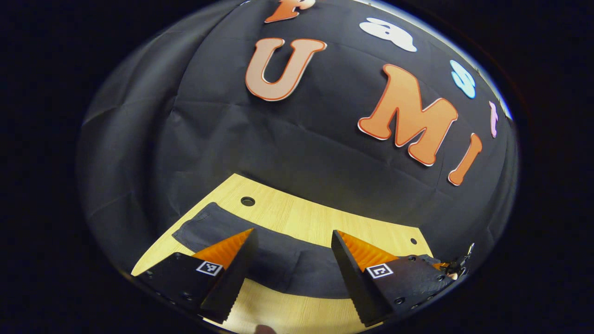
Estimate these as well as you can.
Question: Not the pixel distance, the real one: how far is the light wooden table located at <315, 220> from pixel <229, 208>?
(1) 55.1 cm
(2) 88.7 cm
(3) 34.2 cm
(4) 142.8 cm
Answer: 3

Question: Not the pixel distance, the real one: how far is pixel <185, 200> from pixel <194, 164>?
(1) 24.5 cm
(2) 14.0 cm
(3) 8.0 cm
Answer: 1

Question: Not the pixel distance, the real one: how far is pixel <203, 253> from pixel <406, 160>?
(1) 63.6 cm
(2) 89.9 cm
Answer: 1

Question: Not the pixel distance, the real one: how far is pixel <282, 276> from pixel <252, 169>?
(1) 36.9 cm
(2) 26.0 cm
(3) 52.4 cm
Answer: 3

